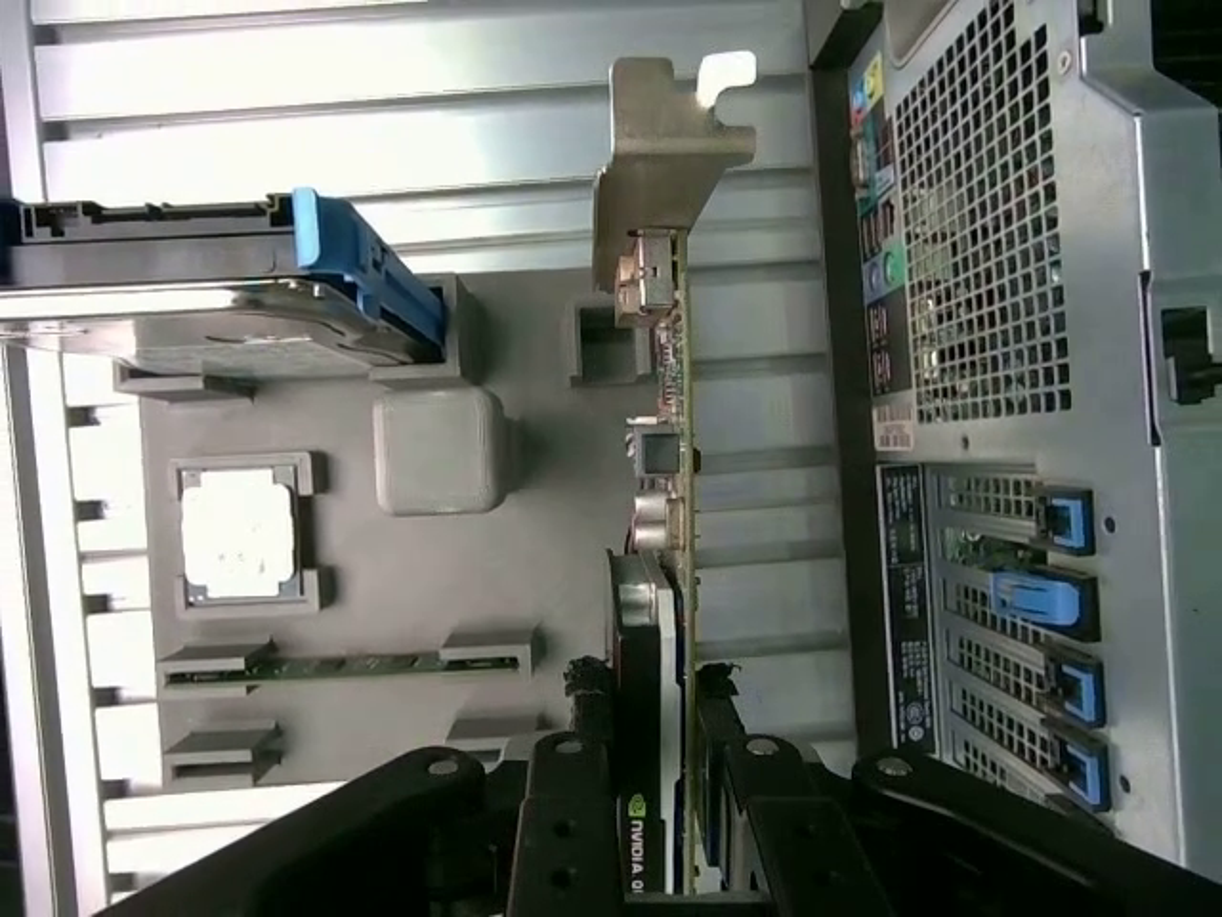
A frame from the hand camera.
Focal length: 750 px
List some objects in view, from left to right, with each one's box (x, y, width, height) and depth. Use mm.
hard drive: [0, 189, 445, 189]; 165 mm
silver computer case: [850, 0, 372, 879]; 175 mm

